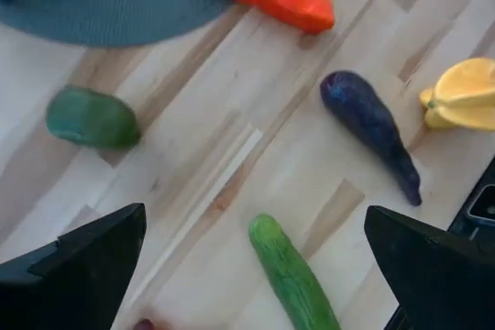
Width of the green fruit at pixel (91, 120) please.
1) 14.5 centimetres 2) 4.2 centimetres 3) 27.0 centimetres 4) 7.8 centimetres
2
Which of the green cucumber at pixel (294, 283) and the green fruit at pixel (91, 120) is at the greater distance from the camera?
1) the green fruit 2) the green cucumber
2
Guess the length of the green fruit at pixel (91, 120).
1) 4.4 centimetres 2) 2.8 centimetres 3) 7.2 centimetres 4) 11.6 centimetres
3
